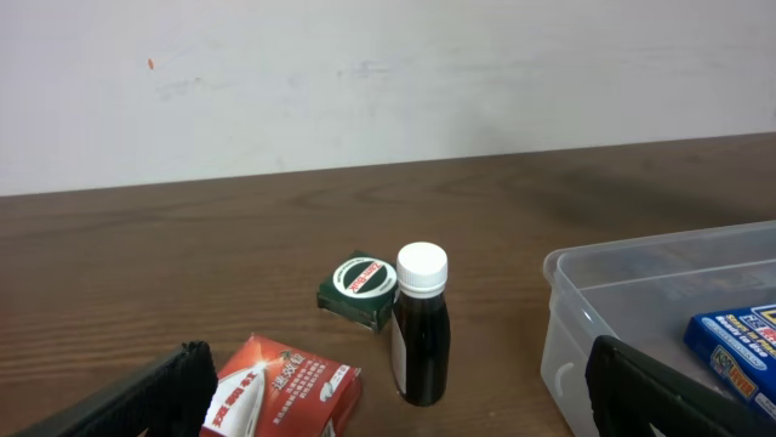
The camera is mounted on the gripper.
(1) The white cap located at x=421, y=262 is fixed in place. Closer to the camera or farther from it: which way does the small green box located at x=357, y=291 have to go to reach it?
1: closer
2: farther
Solution: 1
(2) I'm trying to figure out the layout here. Is the small green box located at x=357, y=291 on the left or the right of the blue box located at x=729, y=335 in the photo?
1: left
2: right
Solution: 1
(3) Which way must the white cap located at x=421, y=262 move to reach the blue box located at x=729, y=335, left or right?
1: right
2: left
Solution: 1
